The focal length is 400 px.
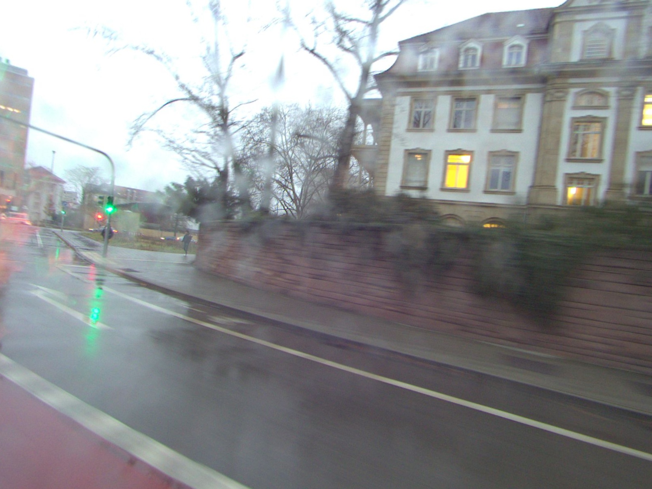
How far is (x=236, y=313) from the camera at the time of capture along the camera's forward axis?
9.80 m

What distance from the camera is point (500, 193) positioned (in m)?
29.6

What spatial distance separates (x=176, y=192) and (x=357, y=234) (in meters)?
12.2

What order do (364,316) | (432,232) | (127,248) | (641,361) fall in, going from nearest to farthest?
(641,361) < (432,232) < (364,316) < (127,248)

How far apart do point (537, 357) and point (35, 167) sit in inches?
2303

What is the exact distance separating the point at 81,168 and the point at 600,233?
58312 mm

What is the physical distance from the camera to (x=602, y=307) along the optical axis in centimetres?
835

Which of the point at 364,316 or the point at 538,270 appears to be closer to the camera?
the point at 538,270

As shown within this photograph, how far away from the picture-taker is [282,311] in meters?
10.2

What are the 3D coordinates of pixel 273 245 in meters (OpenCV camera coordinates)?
(-1.83, 0.03, 13.87)

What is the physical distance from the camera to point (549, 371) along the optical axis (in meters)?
7.44

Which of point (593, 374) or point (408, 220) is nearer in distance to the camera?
point (593, 374)

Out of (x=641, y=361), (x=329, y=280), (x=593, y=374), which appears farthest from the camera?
(x=329, y=280)

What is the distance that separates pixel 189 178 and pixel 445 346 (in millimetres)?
17861

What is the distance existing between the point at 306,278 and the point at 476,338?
17.4 ft

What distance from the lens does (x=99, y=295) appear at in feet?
30.8

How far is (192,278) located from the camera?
50.4 ft

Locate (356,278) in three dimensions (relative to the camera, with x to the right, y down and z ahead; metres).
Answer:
(0.86, 0.93, 11.40)

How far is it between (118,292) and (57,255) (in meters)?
50.7

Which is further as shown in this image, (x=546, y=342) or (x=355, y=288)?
(x=355, y=288)

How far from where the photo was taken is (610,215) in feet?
28.6

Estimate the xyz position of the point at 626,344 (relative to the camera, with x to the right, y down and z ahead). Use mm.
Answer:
(5858, 1886, 8129)

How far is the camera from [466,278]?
9.67 meters
